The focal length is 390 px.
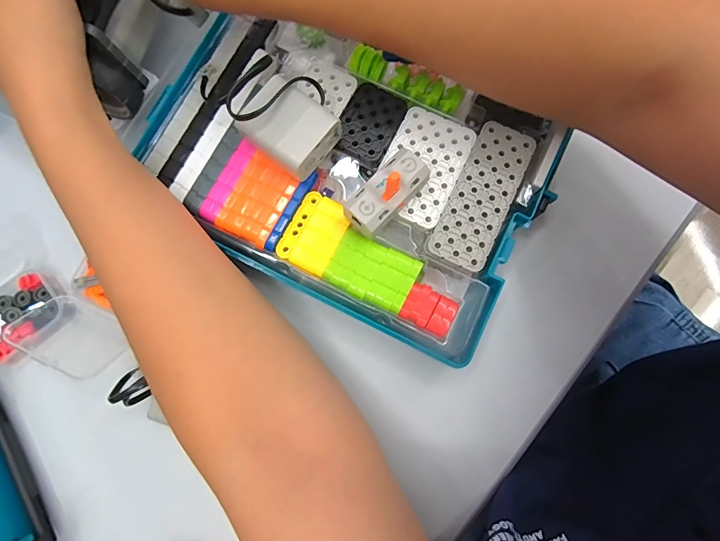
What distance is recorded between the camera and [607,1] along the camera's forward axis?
17.2 cm

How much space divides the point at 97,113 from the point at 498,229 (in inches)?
9.57

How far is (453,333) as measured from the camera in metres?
0.242

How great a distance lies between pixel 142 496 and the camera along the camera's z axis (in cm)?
27.8

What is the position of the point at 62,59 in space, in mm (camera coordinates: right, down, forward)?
(-151, -107, 199)

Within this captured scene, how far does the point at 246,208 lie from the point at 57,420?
200mm

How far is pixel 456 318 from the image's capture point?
0.801 feet

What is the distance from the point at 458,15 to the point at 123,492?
36.5 cm

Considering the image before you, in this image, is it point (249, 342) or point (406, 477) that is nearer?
point (249, 342)

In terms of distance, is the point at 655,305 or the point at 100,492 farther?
the point at 655,305

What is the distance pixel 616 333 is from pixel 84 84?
1.566ft

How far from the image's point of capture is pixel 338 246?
0.252 metres

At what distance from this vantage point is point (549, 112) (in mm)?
229

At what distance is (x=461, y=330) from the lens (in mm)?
243

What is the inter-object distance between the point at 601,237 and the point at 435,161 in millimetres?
140

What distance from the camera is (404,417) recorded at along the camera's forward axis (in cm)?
27.3

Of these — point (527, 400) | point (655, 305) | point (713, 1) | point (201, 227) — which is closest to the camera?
point (713, 1)

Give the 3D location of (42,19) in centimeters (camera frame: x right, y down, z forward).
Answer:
(-15.7, -12.5, 19.3)

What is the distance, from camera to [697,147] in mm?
182

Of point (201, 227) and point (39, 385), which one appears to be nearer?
point (201, 227)

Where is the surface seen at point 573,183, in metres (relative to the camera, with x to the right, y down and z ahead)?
(0.163, -0.066, 0.292)

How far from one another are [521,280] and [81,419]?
332 millimetres

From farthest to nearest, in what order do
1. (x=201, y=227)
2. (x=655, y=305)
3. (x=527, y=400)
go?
(x=655, y=305), (x=527, y=400), (x=201, y=227)
